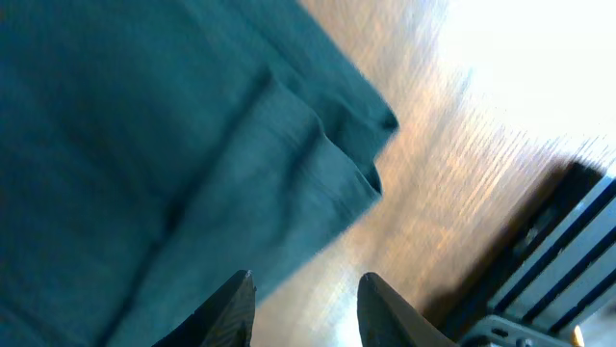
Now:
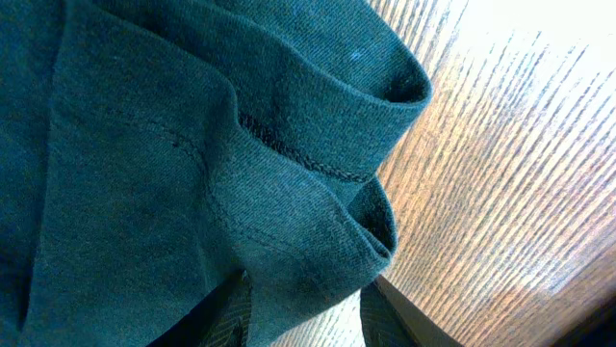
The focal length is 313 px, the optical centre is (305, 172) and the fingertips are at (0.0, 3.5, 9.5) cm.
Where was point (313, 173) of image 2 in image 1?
[350, 159]
